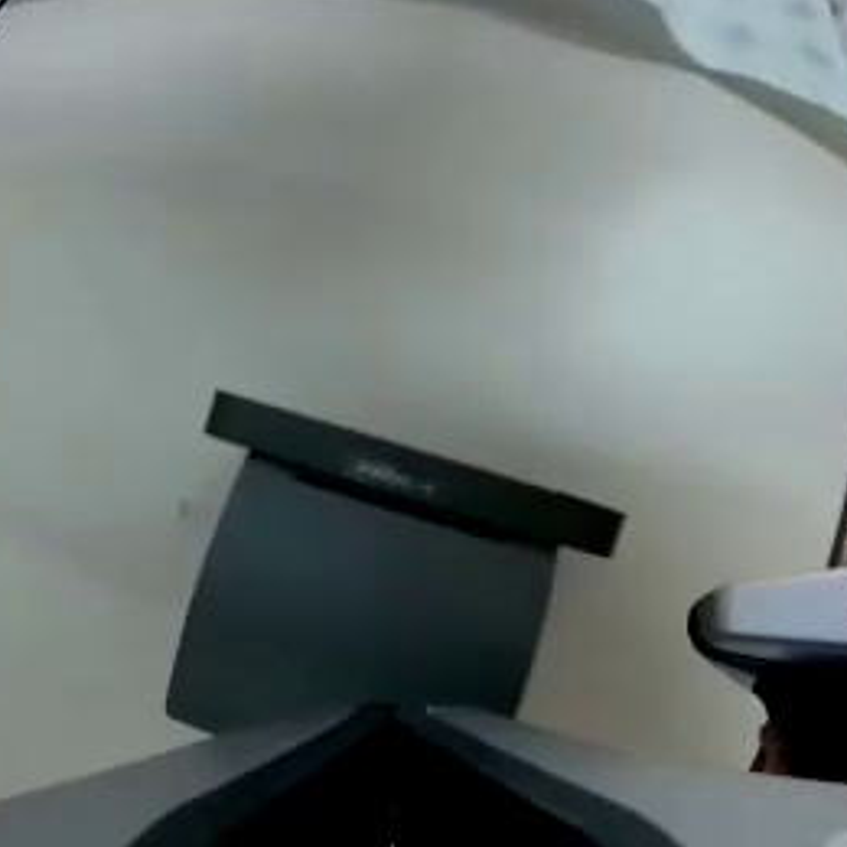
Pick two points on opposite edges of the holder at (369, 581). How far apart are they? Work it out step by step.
Physical size ≈ 12.7 cm
Edge pixels: (206, 558), (531, 656)
Apparent size = sqrt((531 - 206)^2 + (656 - 558)^2) = 339 px
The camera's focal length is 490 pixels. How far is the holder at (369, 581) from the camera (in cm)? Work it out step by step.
Distance = focal length * physical size / apparent size = 490 * 12.7 / 339 = 18.4 cm
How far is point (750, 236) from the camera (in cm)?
28.2
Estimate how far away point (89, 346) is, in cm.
30.3
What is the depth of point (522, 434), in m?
0.286
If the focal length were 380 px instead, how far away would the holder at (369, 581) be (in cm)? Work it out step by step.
Distance = focal length * physical size / apparent size = 380 * 12.7 / 339 = 14.2 cm
